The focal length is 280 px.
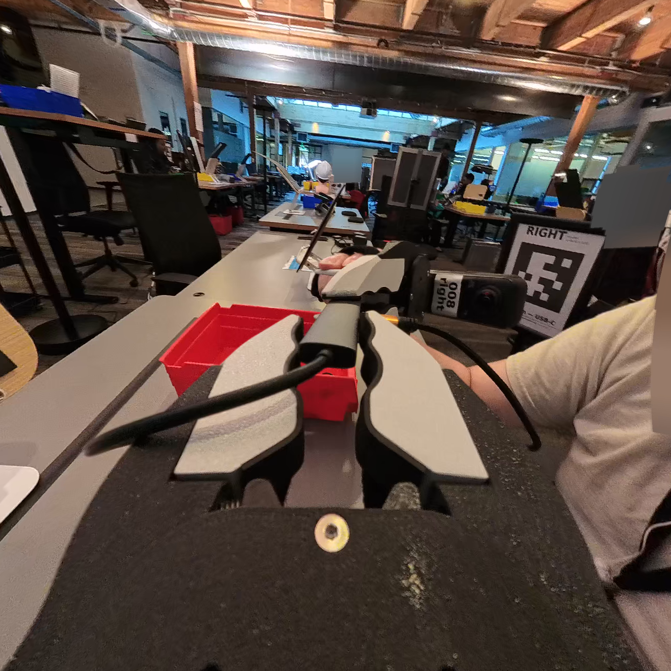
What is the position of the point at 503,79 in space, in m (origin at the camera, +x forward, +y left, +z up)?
(4.536, -2.700, 4.125)

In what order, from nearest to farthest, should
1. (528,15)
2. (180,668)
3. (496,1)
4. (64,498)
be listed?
(180,668) < (64,498) < (496,1) < (528,15)

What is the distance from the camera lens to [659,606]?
0.240m

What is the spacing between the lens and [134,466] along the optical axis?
0.063 m

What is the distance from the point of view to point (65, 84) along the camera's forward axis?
1604mm

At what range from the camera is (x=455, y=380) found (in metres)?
0.089

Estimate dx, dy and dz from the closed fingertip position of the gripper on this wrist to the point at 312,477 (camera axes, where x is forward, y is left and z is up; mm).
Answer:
(234, 30, -199)

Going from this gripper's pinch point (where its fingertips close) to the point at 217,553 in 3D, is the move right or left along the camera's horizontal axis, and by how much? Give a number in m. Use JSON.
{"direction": "left", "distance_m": 0.018}

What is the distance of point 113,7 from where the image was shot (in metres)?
3.660

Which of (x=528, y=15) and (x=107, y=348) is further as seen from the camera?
(x=528, y=15)

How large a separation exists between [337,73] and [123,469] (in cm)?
674.9

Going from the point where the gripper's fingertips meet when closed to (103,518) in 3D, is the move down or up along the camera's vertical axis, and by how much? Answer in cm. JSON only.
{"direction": "down", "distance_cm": 4.4}

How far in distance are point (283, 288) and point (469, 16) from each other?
5841mm

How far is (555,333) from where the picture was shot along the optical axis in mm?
735

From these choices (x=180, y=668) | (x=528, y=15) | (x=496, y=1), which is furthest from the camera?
(x=528, y=15)

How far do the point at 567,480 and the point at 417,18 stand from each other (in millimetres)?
5936

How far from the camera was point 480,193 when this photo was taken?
4.317 meters

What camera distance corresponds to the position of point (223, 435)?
0.070 metres

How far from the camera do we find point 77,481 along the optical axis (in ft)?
1.125

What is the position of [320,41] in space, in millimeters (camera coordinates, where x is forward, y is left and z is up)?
(4416, 233, 4613)

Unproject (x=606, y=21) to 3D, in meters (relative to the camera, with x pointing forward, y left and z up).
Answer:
(3.507, -3.377, 3.917)

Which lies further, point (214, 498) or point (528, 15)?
point (528, 15)

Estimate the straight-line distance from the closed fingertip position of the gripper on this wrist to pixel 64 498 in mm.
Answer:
410

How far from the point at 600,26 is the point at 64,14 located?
25.771ft

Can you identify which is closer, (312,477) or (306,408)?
(312,477)

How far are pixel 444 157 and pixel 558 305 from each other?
4.438 ft

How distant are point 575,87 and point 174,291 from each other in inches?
266.02
